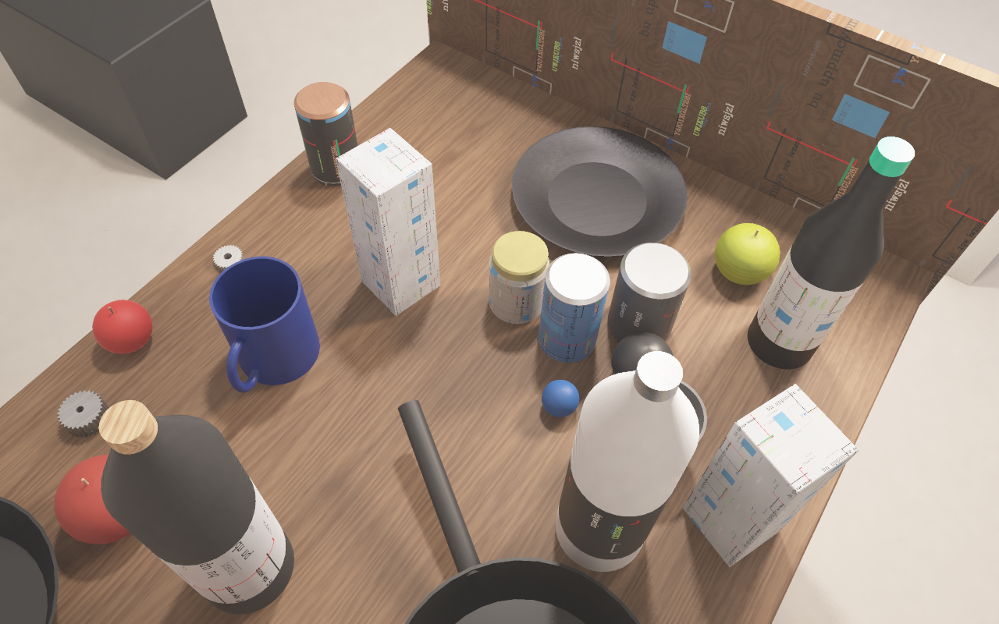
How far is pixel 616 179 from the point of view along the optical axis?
3.378 feet

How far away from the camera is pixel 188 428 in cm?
53.6

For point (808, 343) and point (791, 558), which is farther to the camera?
point (808, 343)

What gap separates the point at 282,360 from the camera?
81.7 centimetres

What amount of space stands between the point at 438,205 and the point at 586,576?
507mm

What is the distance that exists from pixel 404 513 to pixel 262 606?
0.154m

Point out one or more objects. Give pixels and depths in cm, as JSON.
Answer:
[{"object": "box", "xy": [392, 218], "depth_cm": 77.7}, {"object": "bottle", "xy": [827, 264], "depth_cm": 72.8}]

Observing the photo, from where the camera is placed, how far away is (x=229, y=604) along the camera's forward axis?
0.690 meters

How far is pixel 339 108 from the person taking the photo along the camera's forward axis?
924 mm

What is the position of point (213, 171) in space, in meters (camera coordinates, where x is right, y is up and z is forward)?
(-0.791, 0.390, 2.159)

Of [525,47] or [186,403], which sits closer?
[186,403]

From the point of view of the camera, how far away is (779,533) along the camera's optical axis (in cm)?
77.2

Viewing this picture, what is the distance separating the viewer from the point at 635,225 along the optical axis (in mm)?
985

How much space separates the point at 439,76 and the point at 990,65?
2172mm

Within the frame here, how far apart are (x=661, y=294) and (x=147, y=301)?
0.587 meters

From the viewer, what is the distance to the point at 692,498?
75.4 cm

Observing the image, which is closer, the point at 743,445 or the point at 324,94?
the point at 743,445

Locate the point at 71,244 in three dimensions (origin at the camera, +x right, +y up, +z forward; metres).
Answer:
(-1.099, 0.173, 2.005)
